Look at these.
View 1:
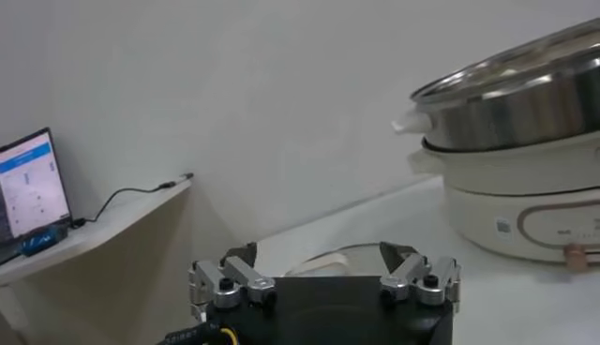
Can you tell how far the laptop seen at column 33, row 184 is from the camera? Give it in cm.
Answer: 74.5 centimetres
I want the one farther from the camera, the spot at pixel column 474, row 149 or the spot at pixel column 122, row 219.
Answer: The spot at pixel column 122, row 219
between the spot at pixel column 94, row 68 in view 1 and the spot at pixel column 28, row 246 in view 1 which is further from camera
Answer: The spot at pixel column 94, row 68 in view 1
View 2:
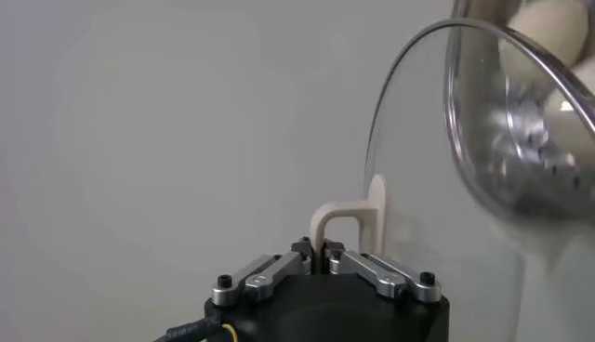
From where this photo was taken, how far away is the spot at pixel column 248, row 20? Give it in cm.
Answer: 50.7 centimetres
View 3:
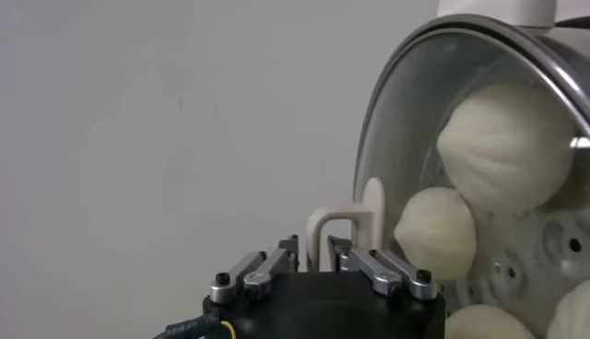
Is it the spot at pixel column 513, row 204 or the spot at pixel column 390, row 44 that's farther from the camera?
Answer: The spot at pixel column 390, row 44
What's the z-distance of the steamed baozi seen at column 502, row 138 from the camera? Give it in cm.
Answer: 15.7 centimetres
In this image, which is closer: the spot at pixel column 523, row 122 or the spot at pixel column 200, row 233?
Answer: The spot at pixel column 523, row 122
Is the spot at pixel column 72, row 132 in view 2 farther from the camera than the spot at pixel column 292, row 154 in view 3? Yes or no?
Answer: Yes
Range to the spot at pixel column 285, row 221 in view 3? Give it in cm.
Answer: 47.7 centimetres
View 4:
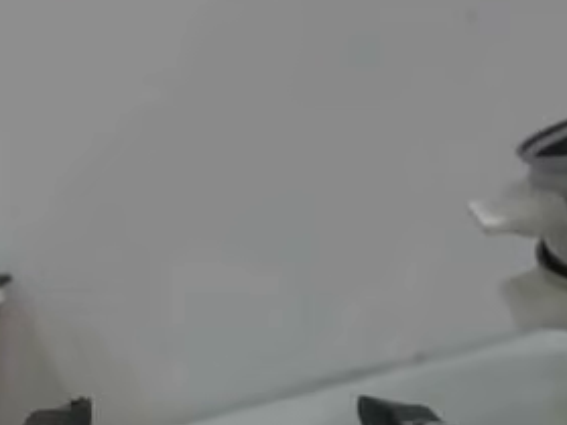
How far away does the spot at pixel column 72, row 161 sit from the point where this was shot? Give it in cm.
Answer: 70.7 centimetres
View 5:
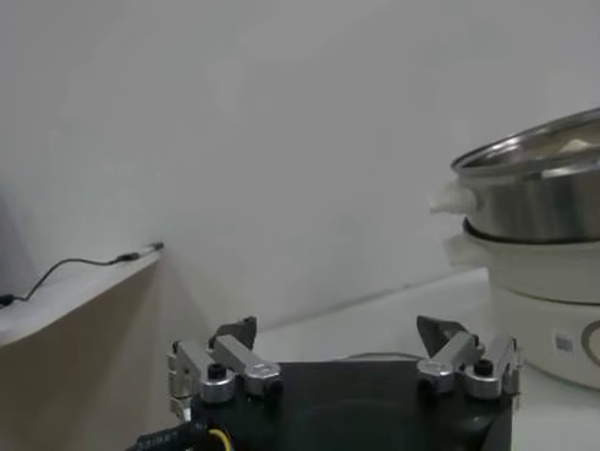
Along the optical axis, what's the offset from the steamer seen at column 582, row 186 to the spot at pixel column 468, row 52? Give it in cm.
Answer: 35.3 centimetres
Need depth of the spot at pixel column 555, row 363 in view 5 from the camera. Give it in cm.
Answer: 35.2 centimetres
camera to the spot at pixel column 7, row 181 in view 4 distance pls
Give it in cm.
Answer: 71.1 centimetres
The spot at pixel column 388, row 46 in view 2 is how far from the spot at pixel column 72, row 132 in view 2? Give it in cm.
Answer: 57.9 centimetres
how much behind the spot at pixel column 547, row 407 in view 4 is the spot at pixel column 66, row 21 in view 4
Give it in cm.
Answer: 13.1 centimetres
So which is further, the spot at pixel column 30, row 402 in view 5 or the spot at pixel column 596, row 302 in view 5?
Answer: The spot at pixel column 30, row 402 in view 5
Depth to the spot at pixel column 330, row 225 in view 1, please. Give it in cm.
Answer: 67.8 centimetres
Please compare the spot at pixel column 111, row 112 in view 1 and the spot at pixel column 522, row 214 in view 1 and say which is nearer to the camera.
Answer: The spot at pixel column 522, row 214 in view 1
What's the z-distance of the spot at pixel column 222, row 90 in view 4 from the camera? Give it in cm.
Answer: 69.4 centimetres
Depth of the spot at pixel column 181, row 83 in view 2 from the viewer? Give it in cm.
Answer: 53.0 centimetres
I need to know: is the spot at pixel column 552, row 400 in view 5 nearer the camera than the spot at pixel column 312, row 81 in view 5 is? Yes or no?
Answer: Yes
